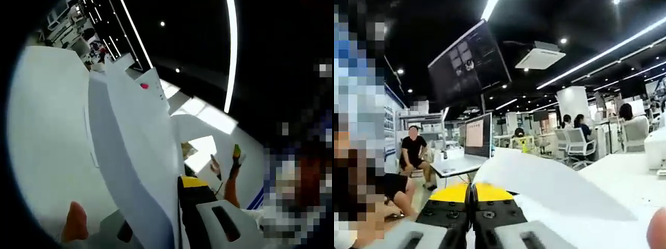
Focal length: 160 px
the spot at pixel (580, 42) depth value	10.0 ft
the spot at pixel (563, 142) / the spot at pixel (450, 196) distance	13.0 ft
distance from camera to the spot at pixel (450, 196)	0.3 ft
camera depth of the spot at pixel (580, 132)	9.4 ft
